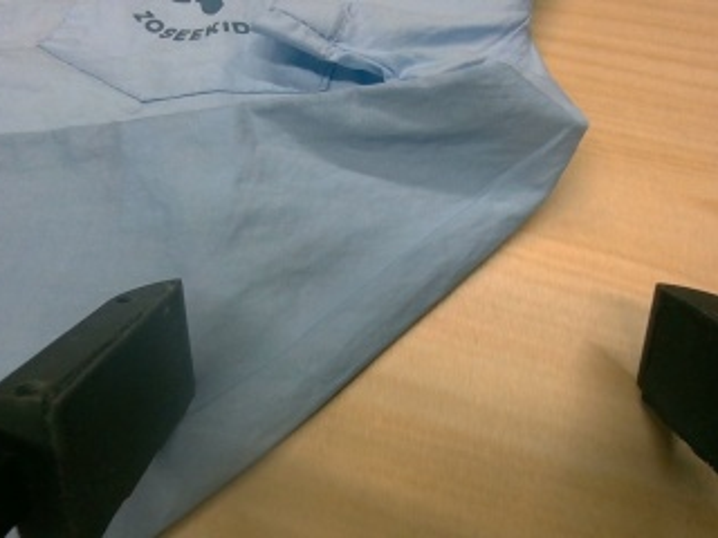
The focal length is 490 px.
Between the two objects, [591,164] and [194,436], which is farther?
[591,164]

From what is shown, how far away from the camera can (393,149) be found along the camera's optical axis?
4.26 inches

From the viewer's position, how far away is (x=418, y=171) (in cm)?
10.8

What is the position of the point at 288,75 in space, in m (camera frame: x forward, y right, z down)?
(0.137, -0.020, -0.055)

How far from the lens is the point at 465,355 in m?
0.114

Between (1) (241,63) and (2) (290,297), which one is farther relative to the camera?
(1) (241,63)

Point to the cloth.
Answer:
[234,256]

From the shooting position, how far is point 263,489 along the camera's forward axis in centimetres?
9.1

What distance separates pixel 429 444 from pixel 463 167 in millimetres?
62

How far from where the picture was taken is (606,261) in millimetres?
122

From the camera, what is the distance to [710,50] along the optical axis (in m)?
0.152

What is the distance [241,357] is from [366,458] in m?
0.036

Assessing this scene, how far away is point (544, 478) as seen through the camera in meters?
0.103

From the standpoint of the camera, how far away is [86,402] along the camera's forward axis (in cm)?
6.3

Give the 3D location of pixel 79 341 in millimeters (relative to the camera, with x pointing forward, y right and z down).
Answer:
(69, -39, 10)

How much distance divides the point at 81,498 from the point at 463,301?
0.237ft

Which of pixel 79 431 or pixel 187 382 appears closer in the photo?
pixel 79 431

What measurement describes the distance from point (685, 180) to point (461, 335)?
0.082 meters
